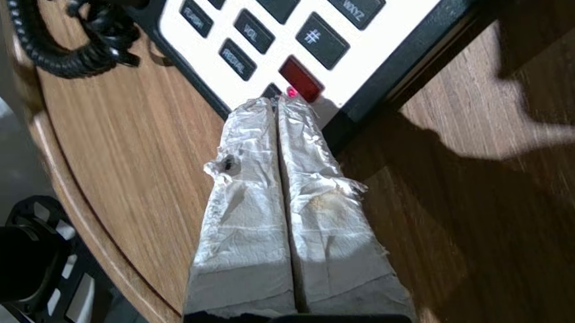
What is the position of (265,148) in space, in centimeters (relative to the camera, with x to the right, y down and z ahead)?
(-0.5, -0.3, 9.6)

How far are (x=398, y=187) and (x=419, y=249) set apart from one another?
0.085ft

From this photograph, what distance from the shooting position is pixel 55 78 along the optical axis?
0.780ft

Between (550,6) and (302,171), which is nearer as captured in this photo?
(302,171)

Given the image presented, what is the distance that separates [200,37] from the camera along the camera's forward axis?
0.470 feet

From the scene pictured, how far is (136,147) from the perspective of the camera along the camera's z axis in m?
0.22

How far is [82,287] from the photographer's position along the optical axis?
0.49 meters

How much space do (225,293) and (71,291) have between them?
20.06 inches

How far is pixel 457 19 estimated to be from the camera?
103mm

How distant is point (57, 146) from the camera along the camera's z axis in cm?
26.0

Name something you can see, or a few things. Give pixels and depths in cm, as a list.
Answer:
- reddish key (301, 79): 12.9 cm

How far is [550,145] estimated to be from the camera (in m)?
0.14

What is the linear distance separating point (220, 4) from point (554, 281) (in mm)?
143

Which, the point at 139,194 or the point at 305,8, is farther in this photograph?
the point at 139,194

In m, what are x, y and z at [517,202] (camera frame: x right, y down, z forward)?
(0.074, 0.013, 0.149)

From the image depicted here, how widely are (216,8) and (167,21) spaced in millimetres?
24

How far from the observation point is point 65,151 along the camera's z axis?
0.26m

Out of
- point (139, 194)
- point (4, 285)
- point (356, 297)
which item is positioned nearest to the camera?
point (356, 297)
